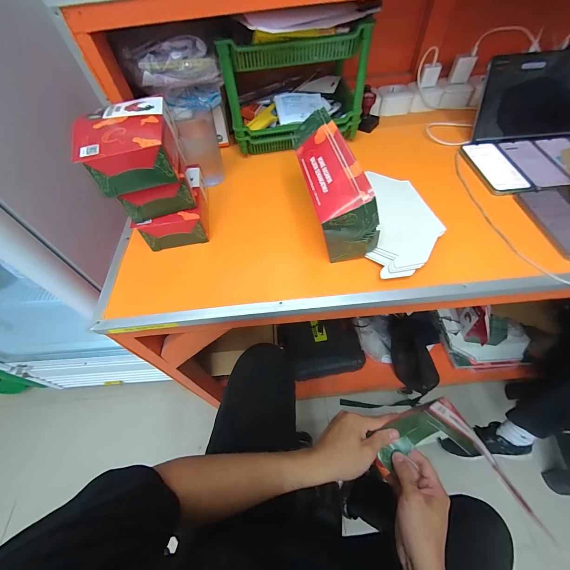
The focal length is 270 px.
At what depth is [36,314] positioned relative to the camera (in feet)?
3.177

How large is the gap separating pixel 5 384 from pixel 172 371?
1.121 metres

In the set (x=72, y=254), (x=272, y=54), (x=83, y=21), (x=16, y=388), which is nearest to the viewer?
(x=83, y=21)

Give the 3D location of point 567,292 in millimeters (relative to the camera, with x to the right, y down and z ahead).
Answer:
(443, 12, 423)

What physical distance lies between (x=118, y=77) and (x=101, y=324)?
0.457m

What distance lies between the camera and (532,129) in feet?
2.028

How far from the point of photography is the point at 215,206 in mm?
575

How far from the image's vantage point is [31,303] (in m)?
0.919

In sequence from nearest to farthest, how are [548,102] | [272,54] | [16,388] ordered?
[272,54] < [548,102] < [16,388]

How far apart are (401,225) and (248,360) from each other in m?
0.437

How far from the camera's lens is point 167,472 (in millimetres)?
359

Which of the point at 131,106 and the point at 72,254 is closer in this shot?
the point at 131,106

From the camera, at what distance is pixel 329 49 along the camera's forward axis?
524 millimetres

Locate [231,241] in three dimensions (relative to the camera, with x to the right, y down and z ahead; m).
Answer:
(-0.107, -0.085, 0.536)

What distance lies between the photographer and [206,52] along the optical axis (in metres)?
0.520

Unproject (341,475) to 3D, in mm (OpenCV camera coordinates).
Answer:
(75, 253, 358)

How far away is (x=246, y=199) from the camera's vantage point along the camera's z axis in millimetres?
584

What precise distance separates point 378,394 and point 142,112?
1.119m

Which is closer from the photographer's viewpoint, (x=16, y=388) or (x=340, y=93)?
(x=340, y=93)

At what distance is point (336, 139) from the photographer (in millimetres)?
421

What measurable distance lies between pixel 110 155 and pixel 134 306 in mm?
241

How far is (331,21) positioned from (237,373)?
732 millimetres

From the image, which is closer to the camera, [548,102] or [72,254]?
[548,102]
